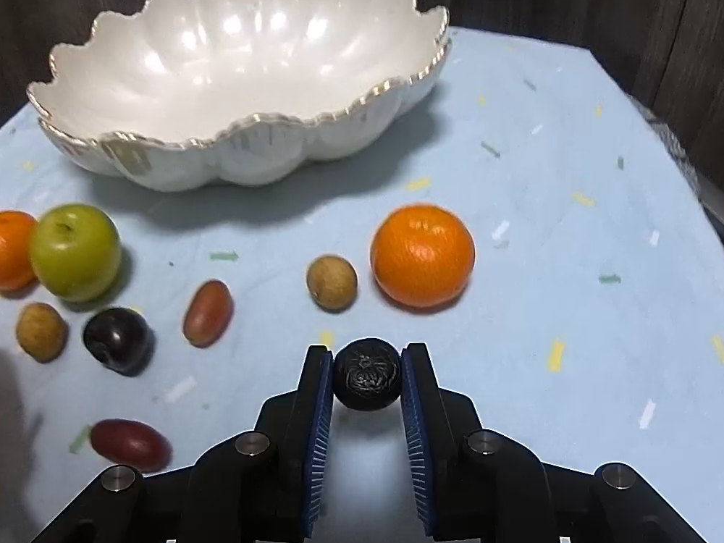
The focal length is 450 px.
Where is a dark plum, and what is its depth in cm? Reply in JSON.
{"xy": [116, 340], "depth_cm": 15.5}
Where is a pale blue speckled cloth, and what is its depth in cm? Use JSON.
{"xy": [540, 192], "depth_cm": 24.4}
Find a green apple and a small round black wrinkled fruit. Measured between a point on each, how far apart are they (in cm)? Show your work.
Green apple: pixel (74, 253), depth ~ 16.7 cm
Small round black wrinkled fruit: pixel (368, 374), depth ~ 11.4 cm
Offset in the image plane ~ 13.2 cm
Depth offset = 16.7 - 11.4 = 5.3 cm
Straight-line distance = sqrt(offset in the image plane**2 + depth offset**2) = sqrt(13.2**2 + 5.3**2) = 14.2 cm
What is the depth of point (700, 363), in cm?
16.0
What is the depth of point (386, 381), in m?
0.11
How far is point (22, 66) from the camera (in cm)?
41.0
